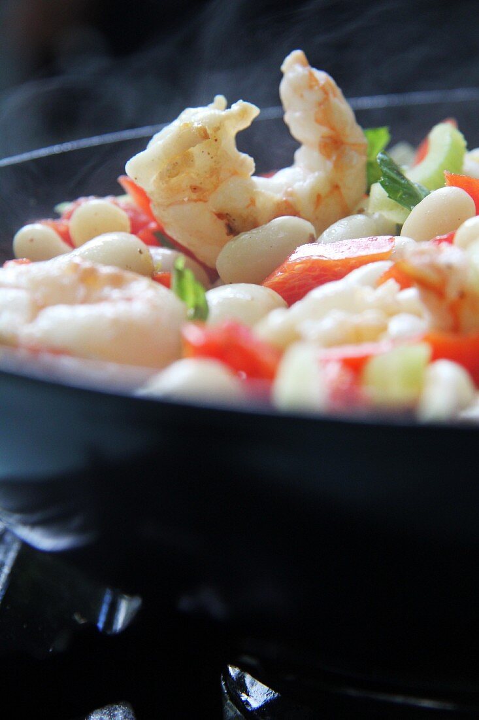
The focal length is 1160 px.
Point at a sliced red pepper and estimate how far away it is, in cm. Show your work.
Pixel: (326, 264)
Endpoints: (265, 286), (393, 238)
Span in pixels = √((393 - 265)² + (286 - 238)²) = 137 px
Actual span ≈ 2.7 cm
Distance from the camera = focal length × actual span / span in pixels = 1160 × 2.7 / 137 = 22.9 cm
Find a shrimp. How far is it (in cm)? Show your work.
Pixel: (227, 180)
Endpoints: (149, 197), (361, 130)
Span in pixels = √((361 - 149)² + (197 - 130)²) = 222 px
Actual span ≈ 4.8 cm
Distance from the camera = focal length × actual span / span in pixels = 1160 × 4.8 / 222 = 25.1 cm
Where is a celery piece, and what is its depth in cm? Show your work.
Pixel: (440, 156)
Endpoints: (423, 184), (457, 128)
Span in pixels = √((457 - 423)² + (184 - 128)²) = 66 px
Actual span ≈ 1.5 cm
Distance from the camera = focal length × actual span / span in pixels = 1160 × 1.5 / 66 = 26.4 cm
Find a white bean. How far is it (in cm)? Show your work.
Pixel: (194, 381)
Endpoints: (138, 390), (240, 381)
Span in pixels = √((240 - 138)² + (390 - 381)²) = 102 px
Actual span ≈ 1.5 cm
Distance from the camera = focal length × actual span / span in pixels = 1160 × 1.5 / 102 = 17.1 cm
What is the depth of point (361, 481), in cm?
16.8
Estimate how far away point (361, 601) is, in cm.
18.2
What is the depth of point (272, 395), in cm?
17.1
